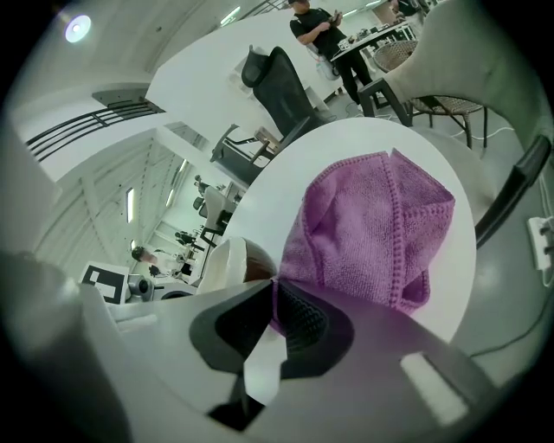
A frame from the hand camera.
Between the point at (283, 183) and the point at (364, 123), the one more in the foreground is the point at (364, 123).
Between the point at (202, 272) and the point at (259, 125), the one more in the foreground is the point at (202, 272).
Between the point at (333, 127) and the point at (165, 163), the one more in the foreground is the point at (333, 127).
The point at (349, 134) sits 6.9 inches from the camera.
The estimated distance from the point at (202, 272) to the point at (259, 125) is 115.0 inches.
